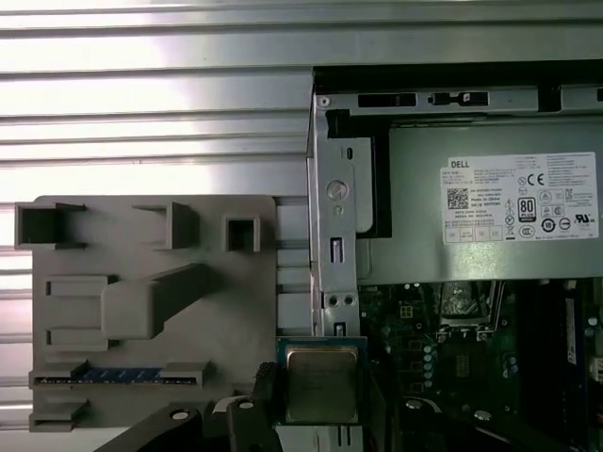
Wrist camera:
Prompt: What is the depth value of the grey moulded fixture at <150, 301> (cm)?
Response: Approx. 19.3 cm

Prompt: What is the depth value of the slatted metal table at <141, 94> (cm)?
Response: Approx. 33.9 cm

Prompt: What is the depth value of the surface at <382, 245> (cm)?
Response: Approx. 18.0 cm

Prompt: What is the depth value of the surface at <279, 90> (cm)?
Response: Approx. 33.9 cm

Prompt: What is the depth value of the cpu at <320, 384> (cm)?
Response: Approx. 14.9 cm

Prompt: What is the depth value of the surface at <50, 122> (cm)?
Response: Approx. 33.9 cm

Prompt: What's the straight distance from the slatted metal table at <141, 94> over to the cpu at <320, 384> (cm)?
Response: Approx. 30.8 cm

